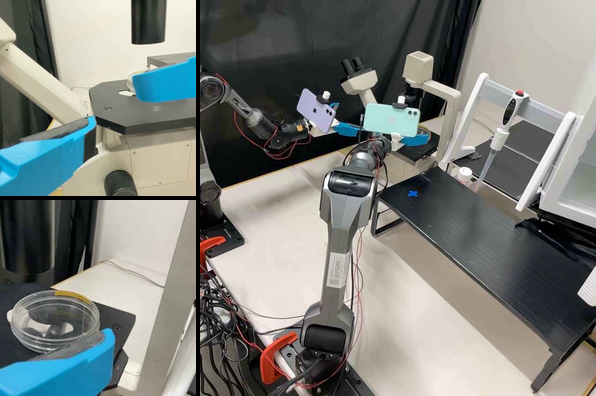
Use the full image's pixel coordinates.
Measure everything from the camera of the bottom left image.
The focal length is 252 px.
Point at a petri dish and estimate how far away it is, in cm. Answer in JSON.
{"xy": [56, 319], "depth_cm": 29.4}
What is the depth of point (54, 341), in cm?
24.9
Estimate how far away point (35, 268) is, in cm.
22.5
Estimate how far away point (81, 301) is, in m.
0.308
